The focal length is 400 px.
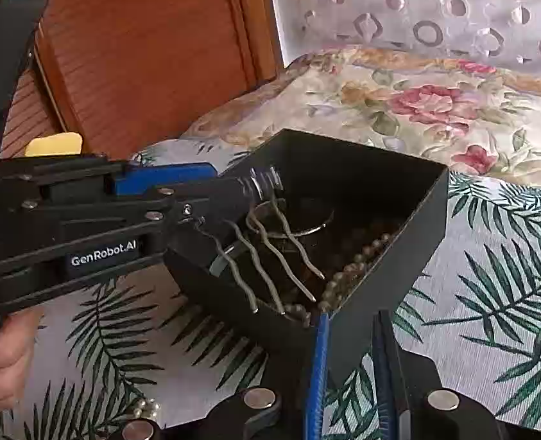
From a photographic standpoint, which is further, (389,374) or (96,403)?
(96,403)

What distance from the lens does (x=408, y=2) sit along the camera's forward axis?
1706 mm

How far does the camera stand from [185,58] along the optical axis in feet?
3.68

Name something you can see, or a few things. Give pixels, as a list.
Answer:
- box [404,203]

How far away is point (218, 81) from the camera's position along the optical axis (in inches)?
49.63

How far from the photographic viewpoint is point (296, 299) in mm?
224

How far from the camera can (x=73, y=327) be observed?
0.27 m

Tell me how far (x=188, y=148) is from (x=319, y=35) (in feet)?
6.45

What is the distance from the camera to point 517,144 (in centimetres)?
76.2

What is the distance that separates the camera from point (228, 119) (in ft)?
3.38

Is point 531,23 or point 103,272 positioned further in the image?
point 531,23

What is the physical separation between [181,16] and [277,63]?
1.28 m

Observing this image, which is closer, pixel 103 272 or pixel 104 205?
pixel 103 272

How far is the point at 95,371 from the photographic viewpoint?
0.752 ft

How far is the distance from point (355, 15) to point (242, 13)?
0.95m

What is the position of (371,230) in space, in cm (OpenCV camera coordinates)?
(6.5, 0.7, 24.9)

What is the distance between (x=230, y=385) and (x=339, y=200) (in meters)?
0.14

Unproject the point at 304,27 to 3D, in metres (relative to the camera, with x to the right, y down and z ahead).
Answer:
(0.159, -1.126, 2.125)
